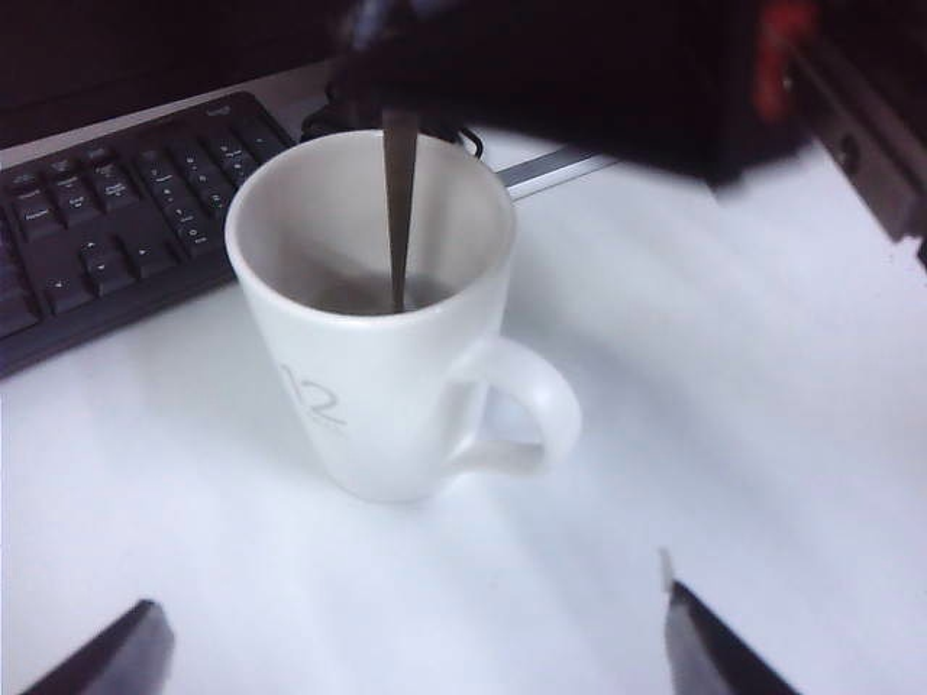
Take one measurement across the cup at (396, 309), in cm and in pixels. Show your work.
Physical size: about 13.4 cm
Edges: (339, 135), (452, 479)
Size in the image = sqrt((452 - 339)^2 + (479 - 135)^2) = 362 px
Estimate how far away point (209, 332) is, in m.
0.32
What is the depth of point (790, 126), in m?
0.11
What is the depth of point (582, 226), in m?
0.38
